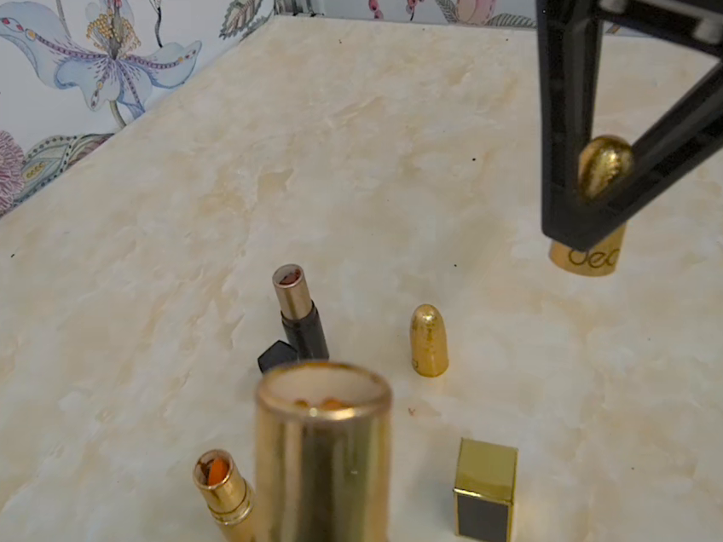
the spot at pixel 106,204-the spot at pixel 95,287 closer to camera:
The spot at pixel 95,287.
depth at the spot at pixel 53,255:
43.9cm.
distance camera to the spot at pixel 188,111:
57.9cm.
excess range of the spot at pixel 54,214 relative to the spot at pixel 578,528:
23.1cm.
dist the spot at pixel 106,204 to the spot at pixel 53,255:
6.2cm.
